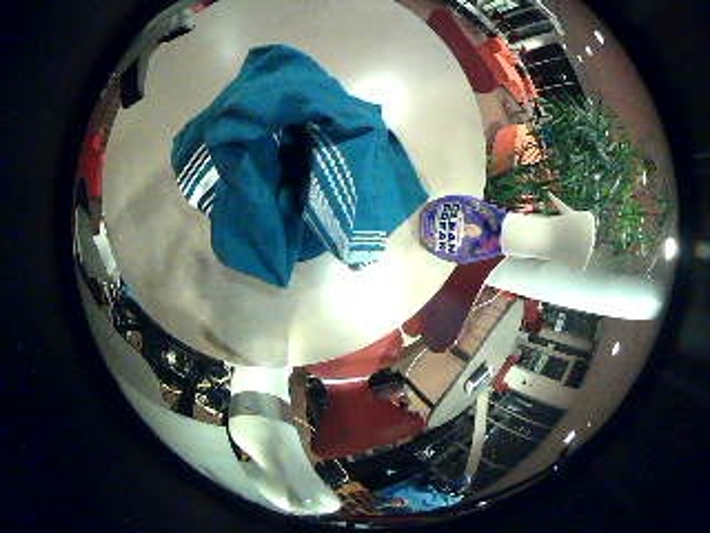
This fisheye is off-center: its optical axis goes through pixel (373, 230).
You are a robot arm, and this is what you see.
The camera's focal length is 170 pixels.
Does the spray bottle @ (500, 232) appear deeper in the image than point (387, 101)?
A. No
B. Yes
A.
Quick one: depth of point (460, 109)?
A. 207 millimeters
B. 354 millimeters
B.
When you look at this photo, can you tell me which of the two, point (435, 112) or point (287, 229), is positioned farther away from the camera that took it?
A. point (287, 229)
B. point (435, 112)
B.
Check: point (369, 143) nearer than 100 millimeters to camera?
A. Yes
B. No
B.
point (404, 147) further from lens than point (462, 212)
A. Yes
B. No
A.
